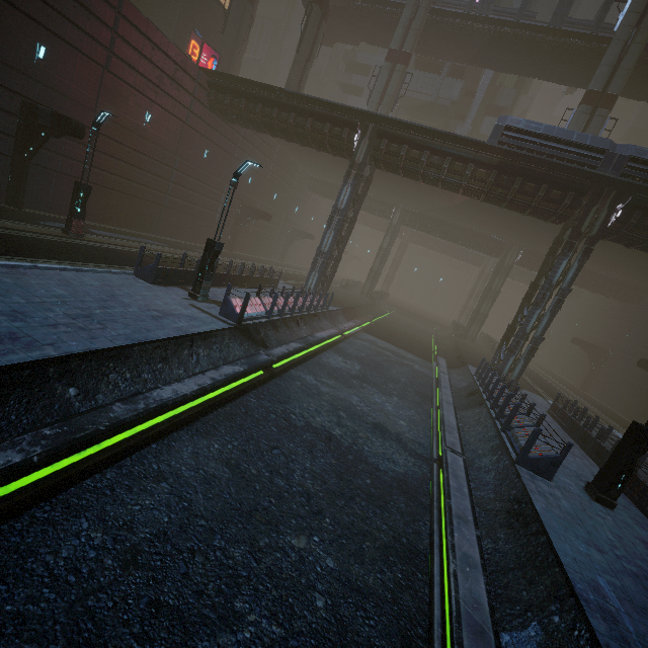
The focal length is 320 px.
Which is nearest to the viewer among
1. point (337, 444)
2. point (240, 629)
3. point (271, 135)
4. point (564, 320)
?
point (240, 629)

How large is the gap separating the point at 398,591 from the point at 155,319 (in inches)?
349

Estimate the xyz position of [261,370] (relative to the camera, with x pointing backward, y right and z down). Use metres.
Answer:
(-11.14, -2.14, 1.58)

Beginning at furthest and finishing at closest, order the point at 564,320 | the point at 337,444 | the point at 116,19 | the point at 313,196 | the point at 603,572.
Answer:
the point at 564,320 → the point at 313,196 → the point at 116,19 → the point at 337,444 → the point at 603,572

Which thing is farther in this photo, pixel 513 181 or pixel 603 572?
pixel 513 181

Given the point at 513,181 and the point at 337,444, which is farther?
the point at 513,181

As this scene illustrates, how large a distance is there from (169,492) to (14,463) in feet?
7.30

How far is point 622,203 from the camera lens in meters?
17.9

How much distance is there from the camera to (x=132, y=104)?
1961 cm

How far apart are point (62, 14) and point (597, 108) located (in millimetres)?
34687

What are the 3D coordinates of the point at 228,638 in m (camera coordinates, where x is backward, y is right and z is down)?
(-4.02, -1.19, 3.90)

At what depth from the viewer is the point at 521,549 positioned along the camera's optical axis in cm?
687

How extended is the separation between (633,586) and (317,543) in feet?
20.2

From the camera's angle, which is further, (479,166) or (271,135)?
(271,135)

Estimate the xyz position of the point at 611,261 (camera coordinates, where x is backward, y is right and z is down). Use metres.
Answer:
(-28.98, 25.68, -5.57)

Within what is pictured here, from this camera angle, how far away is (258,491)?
252 inches

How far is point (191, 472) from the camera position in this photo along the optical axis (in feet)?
20.4

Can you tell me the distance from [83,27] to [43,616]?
23.4 meters

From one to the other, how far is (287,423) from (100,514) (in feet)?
15.8

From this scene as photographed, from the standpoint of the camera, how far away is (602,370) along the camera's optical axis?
33781mm

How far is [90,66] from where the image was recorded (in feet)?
55.8

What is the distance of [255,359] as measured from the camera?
10555mm

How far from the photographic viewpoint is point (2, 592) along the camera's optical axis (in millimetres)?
3639
